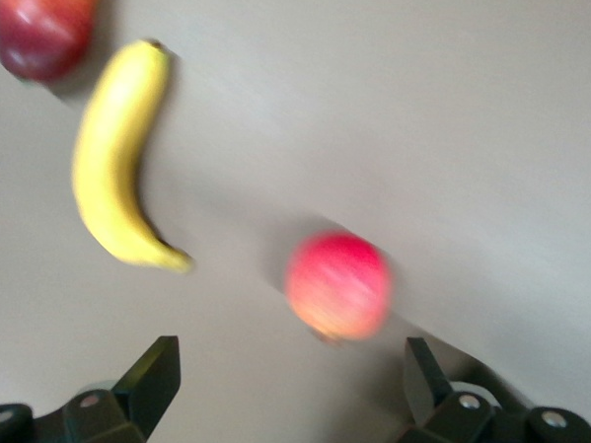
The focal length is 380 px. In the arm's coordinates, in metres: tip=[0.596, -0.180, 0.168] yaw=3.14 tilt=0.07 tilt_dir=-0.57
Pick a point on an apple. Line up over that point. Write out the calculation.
Apple: pixel (46, 9)
Where the gripper would land: (310, 294)
Error right in the picture ≈ -0.194 m
Error up in the picture ≈ 0.213 m
Picture right, in the arm's axes = (cos(yaw), sin(yaw)) = (cos(3.14), sin(3.14)) = (-1.000, 0.002)
Picture up, in the arm's axes = (-sin(yaw), cos(yaw)) = (-0.002, -1.000)
Move = error right * picture right + error up * picture up = -0.194 * (-1.000, 0.002) + 0.213 * (-0.002, -1.000) = (0.194, -0.213) m
Goal = tip + move = (0.596, -0.180) + (0.194, -0.213) = (0.790, -0.393) m
Distance to move = sqrt(0.194^2 + (-0.213)^2) = 0.288 m
Lined up before the move (within 0.02 m)? 0.288 >= 0.02, so no
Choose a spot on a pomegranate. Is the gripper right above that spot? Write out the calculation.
Pomegranate: pixel (337, 290)
Where the gripper would land: (310, 294)
Error right in the picture ≈ 0.019 m
Error up in the picture ≈ 0.004 m
Picture right, in the arm's axes = (cos(yaw), sin(yaw)) = (cos(3.14), sin(3.14)) = (-1.000, 0.002)
Picture up, in the arm's axes = (-sin(yaw), cos(yaw)) = (-0.002, -1.000)
Move = error right * picture right + error up * picture up = 0.019 * (-1.000, 0.002) + 0.004 * (-0.002, -1.000) = (-0.019, -0.004) m
Goal = tip + move = (0.596, -0.180) + (-0.019, -0.004) = (0.577, -0.184) m
Distance to move = sqrt((-0.019)^2 + (-0.004)^2) = 0.019 m
Lined up (within 0.02 m)? 0.019 < 0.02, so yes
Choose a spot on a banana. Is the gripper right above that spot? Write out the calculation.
Banana: pixel (120, 110)
Where the gripper would land: (310, 294)
Error right in the picture ≈ -0.151 m
Error up in the picture ≈ 0.141 m
Picture right, in the arm's axes = (cos(yaw), sin(yaw)) = (cos(3.14), sin(3.14)) = (-1.000, 0.002)
Picture up, in the arm's axes = (-sin(yaw), cos(yaw)) = (-0.002, -1.000)
Move = error right * picture right + error up * picture up = -0.151 * (-1.000, 0.002) + 0.141 * (-0.002, -1.000) = (0.151, -0.141) m
Goal = tip + move = (0.596, -0.180) + (0.151, -0.141) = (0.747, -0.321) m
Distance to move = sqrt(0.151^2 + (-0.141)^2) = 0.207 m
Lined up (within 0.02 m)? 0.207 >= 0.02, so no
